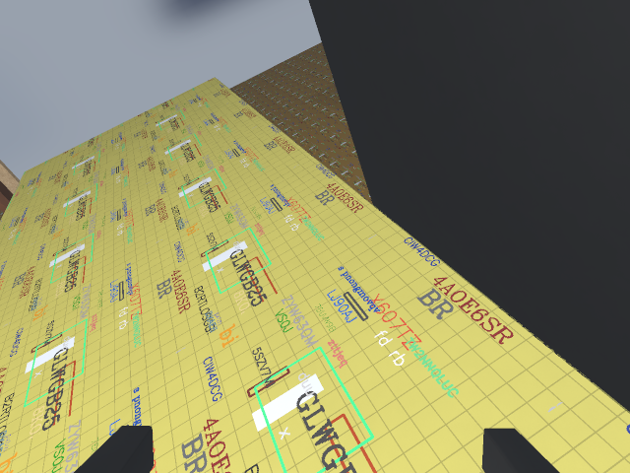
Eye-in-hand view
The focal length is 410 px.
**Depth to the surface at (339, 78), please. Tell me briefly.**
Around 130.8 cm.

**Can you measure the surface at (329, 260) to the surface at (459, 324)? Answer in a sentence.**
They're about 15.1 cm apart.

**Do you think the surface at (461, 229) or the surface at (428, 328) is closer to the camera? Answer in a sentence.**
The surface at (428, 328) is closest.

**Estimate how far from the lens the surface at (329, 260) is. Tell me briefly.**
42.4 cm, roughly.

